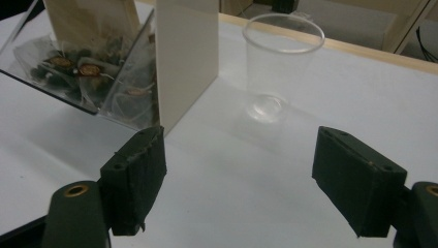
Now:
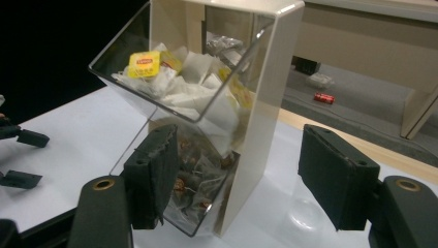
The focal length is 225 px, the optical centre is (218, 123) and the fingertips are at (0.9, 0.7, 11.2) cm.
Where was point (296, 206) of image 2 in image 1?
[255, 101]
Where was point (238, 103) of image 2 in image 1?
out of view
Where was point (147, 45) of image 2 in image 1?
out of view
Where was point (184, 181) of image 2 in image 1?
[100, 68]
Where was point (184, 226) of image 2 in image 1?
[89, 107]
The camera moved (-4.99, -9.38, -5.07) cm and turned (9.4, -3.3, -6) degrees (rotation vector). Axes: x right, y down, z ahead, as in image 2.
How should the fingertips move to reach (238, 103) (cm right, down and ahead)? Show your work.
In image 1: out of view, so can't triangulate
Estimated depth ≈ 19.8 cm
Right of the camera = (x - centre x) * depth / focal length = (238 - 218) * 19.8 / 225 = 1.8 cm
Down from the camera = (y - centre y) * depth / focal length = (103 - 123) * 19.8 / 225 = -1.8 cm
From the fingertips = (right, down, depth) - fingertips = (1.8, -1.8, 19.8) - (0.9, 0.7, 11.2) = (0.9, -2.5, 8.6) cm
Would closing now pinch that exact spot? no
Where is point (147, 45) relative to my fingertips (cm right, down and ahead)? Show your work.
In image 1: out of view, so can't triangulate
Estimated depth ≈ 23.9 cm
Right of the camera = (x - centre x) * depth / focal length = (147 - 218) * 23.9 / 225 = -7.5 cm
Down from the camera = (y - centre y) * depth / focal length = (45 - 123) * 23.9 / 225 = -8.3 cm
From the fingertips = (right, down, depth) - fingertips = (-7.5, -8.3, 23.9) - (0.9, 0.7, 11.2) = (-8.4, -9.0, 12.7) cm
Would closing now pinch that exact spot? no
